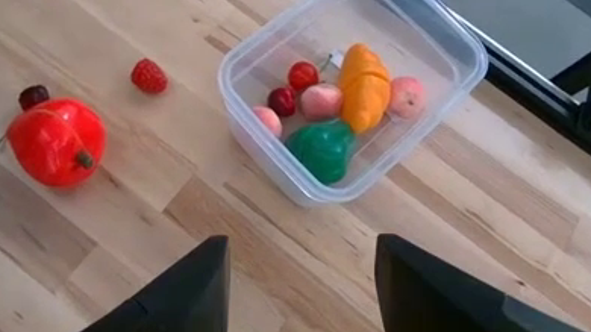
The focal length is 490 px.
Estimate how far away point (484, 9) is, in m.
1.611
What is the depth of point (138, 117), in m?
0.378
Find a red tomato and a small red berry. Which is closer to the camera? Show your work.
Red tomato: pixel (56, 132), depth ≈ 31.1 cm
Small red berry: pixel (150, 79), depth ≈ 37.2 cm
Comparison: 31.1 < 37.2
Closer: red tomato
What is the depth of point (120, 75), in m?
0.387
